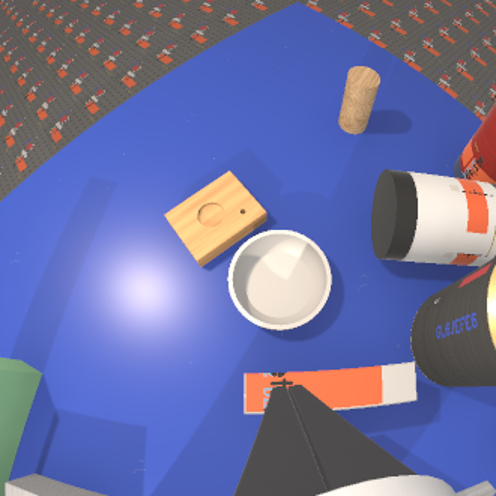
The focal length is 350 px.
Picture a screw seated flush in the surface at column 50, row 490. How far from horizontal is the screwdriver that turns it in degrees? About 1 degree.
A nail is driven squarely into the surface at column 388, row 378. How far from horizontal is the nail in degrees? About 90 degrees.
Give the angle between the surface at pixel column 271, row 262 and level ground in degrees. About 1 degree.
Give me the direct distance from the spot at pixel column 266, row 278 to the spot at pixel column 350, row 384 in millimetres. About 105mm.
